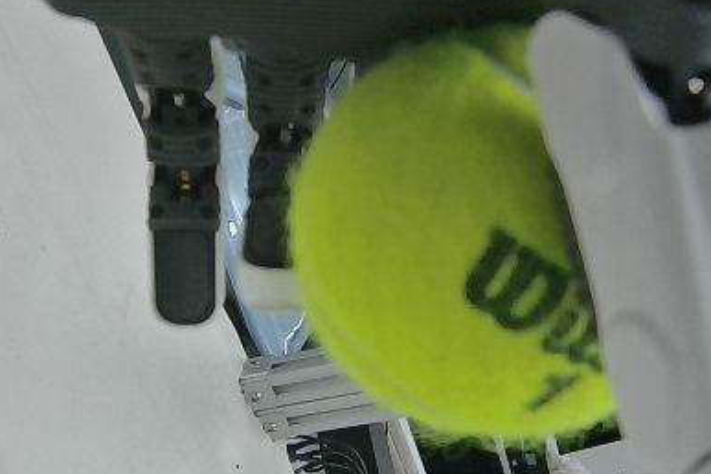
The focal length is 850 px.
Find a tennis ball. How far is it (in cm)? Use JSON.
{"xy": [454, 245], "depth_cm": 9.4}
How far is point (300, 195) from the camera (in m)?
0.11
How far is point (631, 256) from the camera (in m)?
0.08
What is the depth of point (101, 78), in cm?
56.0
